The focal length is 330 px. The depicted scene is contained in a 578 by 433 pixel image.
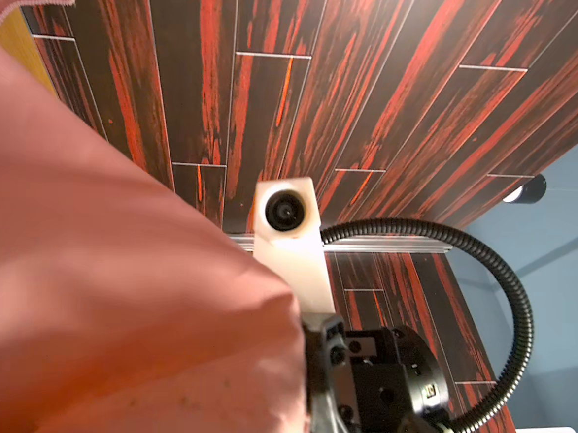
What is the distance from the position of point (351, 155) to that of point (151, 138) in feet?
1.26

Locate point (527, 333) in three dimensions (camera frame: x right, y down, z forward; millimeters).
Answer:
(146, 70, 233)

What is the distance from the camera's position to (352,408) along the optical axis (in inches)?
5.36

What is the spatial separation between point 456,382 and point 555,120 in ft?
1.82

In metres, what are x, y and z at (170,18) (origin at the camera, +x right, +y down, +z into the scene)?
(-0.157, -0.241, 0.436)

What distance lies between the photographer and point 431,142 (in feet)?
2.28

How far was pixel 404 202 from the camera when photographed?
2.832 feet

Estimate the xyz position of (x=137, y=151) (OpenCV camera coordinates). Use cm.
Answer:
(-29.0, -11.7, 60.7)

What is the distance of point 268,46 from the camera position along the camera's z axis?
48.7cm

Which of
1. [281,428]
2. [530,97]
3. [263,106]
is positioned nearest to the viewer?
[281,428]

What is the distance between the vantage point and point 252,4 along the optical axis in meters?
0.44

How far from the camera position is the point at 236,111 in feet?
1.86

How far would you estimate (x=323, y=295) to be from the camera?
18.5cm

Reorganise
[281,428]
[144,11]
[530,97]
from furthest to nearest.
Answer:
[530,97] → [144,11] → [281,428]

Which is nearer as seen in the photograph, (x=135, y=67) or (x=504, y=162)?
(x=135, y=67)

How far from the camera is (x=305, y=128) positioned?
0.62 metres

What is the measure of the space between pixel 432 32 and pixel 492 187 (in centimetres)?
45.7

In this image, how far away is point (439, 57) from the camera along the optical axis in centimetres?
55.0

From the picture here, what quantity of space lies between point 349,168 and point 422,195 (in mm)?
227

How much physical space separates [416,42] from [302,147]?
226 millimetres

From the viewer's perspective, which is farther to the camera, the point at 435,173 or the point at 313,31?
the point at 435,173

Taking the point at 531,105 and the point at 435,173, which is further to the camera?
the point at 435,173

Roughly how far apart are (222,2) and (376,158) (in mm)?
405
